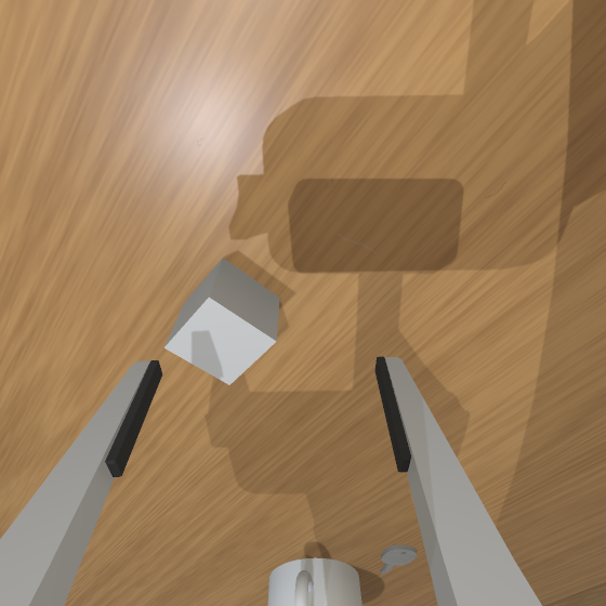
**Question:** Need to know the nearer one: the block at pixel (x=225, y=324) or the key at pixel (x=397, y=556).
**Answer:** The block

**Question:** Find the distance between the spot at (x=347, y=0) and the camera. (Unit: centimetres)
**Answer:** About 12.6 cm

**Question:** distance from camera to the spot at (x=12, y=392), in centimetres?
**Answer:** About 22.2 cm

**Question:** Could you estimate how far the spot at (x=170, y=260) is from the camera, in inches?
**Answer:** About 7.0 in

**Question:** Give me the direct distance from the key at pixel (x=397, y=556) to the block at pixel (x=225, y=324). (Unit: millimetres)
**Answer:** About 290 mm

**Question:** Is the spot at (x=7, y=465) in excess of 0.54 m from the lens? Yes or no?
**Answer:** No

